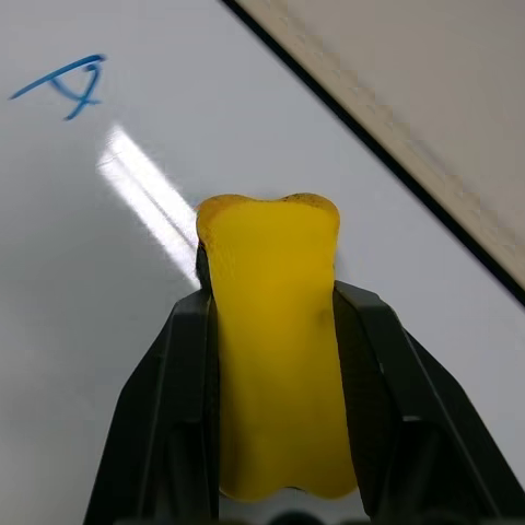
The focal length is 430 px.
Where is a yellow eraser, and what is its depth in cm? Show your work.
Pixel: (273, 361)
Edges: (267, 201), (285, 487)
Size in the image = sqrt((285 - 267)^2 + (487 - 201)^2) = 287 px
Real size: about 6.1 cm
Depth = focal length * real size / size in the image = 430 * 6.1 / 287 = 9.1 cm
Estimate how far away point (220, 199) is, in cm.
10.3
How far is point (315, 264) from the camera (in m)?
0.097
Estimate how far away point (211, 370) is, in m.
0.074
